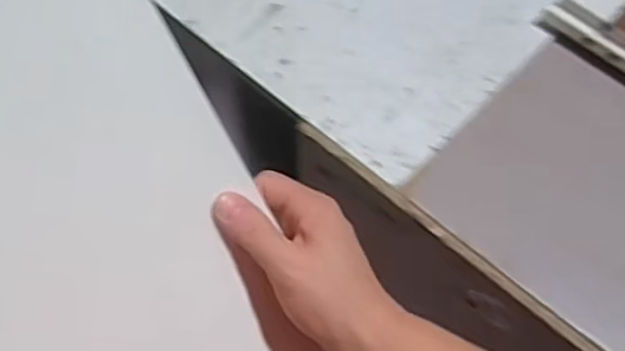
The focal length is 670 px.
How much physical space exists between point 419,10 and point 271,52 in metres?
0.194

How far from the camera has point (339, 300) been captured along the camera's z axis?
386mm

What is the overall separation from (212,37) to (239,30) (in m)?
0.034

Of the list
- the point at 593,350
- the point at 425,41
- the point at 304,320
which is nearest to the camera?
the point at 304,320

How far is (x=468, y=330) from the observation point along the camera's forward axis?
27.38 inches

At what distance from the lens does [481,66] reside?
76.7cm

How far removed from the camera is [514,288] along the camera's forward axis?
633 mm

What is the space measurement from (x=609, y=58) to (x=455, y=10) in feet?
0.595

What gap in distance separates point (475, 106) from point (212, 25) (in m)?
0.323

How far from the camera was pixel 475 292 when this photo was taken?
2.231ft

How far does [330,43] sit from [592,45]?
0.294 meters

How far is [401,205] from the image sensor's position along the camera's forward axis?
26.71 inches

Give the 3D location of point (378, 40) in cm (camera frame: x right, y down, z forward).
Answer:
(7.7, -16.4, 78.8)

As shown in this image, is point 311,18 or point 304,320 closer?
point 304,320

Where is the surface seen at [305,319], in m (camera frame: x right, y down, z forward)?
(-0.005, 0.077, 0.381)

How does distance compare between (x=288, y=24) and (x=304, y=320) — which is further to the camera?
(x=288, y=24)

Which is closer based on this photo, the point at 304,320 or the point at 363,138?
the point at 304,320

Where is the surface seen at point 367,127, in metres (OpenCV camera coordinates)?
(0.057, -0.055, 0.718)

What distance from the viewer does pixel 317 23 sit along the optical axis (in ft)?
2.620

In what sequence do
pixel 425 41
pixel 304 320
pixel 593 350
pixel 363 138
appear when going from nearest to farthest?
pixel 304 320 → pixel 593 350 → pixel 363 138 → pixel 425 41

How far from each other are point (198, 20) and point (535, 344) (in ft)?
1.661

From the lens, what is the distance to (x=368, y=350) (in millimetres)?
382

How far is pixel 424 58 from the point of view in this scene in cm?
77.7
